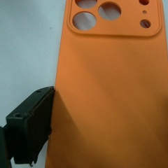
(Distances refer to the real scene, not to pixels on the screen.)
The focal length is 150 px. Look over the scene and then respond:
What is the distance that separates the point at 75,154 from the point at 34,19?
112 mm

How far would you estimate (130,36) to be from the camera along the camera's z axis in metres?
0.092

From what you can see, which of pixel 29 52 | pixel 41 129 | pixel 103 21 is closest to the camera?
pixel 41 129

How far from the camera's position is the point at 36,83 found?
0.375ft

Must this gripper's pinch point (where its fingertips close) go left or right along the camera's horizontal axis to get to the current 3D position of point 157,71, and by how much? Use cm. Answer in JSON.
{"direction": "right", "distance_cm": 2.4}

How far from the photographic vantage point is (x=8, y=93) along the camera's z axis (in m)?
0.114

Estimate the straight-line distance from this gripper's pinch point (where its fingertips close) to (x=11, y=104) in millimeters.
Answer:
70

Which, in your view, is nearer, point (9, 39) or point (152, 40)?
point (152, 40)

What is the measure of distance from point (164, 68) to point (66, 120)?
0.207 ft

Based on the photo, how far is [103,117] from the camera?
8.0 cm

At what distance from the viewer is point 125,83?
8.4cm

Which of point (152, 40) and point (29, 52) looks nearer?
point (152, 40)

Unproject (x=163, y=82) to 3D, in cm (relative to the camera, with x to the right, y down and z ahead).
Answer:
(4.5, -0.1, 8.3)

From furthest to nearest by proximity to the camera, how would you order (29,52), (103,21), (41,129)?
(29,52), (103,21), (41,129)

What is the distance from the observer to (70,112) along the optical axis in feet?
0.272

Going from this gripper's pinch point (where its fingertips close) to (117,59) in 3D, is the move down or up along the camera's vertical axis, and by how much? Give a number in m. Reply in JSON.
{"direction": "up", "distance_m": 0.021}

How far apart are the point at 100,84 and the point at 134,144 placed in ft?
0.118

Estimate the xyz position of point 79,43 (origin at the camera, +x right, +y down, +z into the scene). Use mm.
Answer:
(-3, -25, 94)

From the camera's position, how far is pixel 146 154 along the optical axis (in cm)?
7.3

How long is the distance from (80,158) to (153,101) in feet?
0.159

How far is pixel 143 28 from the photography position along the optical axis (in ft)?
0.302

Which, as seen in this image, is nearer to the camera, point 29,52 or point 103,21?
point 103,21

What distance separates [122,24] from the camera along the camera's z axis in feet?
0.309

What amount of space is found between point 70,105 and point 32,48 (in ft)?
0.213

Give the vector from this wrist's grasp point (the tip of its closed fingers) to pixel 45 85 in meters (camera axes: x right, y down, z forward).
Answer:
(-0.046, -0.005, 0.002)

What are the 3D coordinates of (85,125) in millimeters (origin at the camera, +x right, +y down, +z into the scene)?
(1, 22, 80)

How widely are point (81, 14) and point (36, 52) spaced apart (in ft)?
0.151
